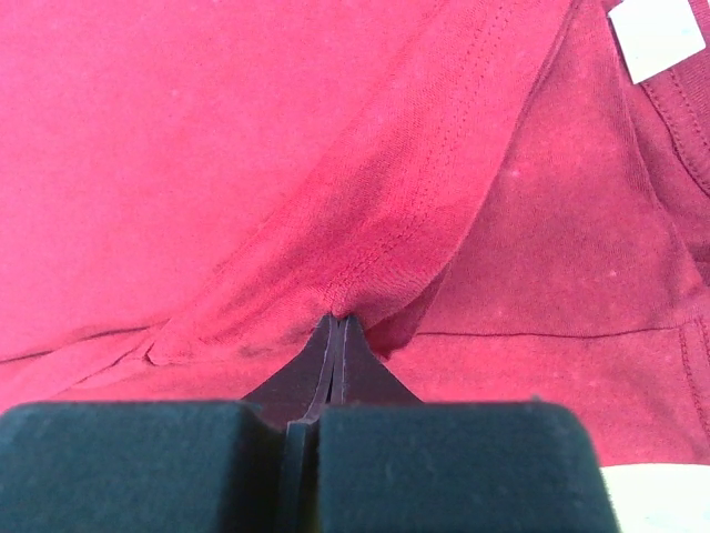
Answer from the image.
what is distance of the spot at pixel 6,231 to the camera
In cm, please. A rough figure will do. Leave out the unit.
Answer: 20
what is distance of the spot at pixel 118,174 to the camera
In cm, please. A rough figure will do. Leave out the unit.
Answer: 19
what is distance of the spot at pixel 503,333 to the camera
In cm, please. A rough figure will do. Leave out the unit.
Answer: 18
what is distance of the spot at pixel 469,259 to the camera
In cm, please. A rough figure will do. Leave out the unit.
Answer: 17
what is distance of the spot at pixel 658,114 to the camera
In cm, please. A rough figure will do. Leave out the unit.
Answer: 15
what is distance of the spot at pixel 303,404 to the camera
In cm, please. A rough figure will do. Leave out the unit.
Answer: 8
